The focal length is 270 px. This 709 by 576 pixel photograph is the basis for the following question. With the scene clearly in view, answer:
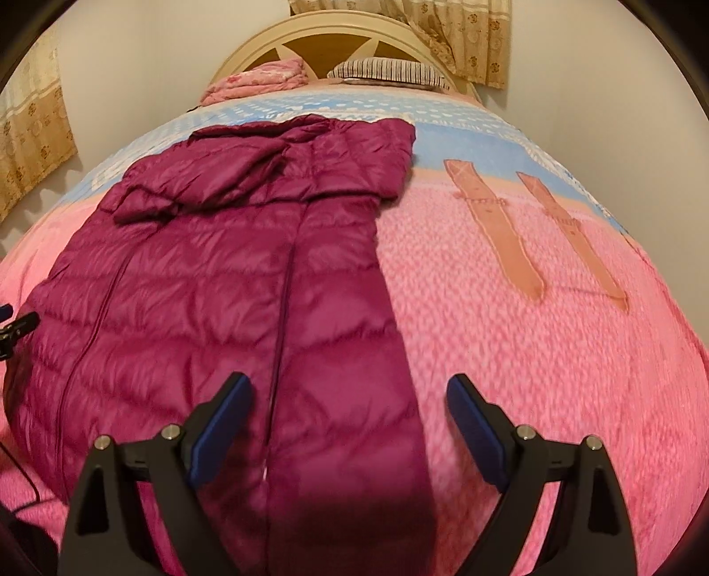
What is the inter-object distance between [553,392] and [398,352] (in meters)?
0.096

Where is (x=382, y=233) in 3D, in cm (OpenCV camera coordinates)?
(2.7, -5.2, 20.0)

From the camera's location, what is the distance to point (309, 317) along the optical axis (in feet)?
0.450

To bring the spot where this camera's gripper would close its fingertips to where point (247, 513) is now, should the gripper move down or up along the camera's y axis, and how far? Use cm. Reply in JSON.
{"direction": "down", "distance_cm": 4.8}

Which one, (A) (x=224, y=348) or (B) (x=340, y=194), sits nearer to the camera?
(A) (x=224, y=348)

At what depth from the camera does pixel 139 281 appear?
15.7cm

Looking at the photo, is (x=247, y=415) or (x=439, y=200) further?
(x=439, y=200)

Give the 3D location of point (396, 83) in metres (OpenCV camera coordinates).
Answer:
(0.258, -1.111, 1.041)

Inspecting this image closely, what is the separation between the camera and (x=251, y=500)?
3.28 inches

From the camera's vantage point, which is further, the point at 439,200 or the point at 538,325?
the point at 439,200

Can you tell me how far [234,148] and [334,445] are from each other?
26.7 cm

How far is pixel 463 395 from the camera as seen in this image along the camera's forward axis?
9.4cm

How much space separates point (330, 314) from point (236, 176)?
15.8cm

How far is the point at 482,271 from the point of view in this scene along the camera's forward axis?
0.567 ft

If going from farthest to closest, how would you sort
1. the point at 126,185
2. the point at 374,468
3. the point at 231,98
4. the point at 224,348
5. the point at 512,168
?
1. the point at 231,98
2. the point at 512,168
3. the point at 126,185
4. the point at 224,348
5. the point at 374,468

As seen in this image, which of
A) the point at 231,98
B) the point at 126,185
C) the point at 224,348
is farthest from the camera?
the point at 231,98

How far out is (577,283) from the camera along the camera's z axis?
16.5cm

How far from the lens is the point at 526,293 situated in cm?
15.9

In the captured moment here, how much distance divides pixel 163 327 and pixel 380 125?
316 mm

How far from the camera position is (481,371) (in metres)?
0.126

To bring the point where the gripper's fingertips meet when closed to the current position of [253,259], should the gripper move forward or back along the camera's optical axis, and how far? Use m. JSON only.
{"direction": "forward", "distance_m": 0.030}

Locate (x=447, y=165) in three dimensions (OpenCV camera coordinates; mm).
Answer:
(133, -178, 306)

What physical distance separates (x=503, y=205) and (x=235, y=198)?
10.33 inches

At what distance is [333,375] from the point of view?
0.114 m

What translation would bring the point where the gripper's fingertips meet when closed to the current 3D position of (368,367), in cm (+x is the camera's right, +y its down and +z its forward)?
(0.8, -0.8, -1.3)

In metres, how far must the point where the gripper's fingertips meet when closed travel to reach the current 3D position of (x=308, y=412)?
0.032

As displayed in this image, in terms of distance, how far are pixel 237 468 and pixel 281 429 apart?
0.028 meters
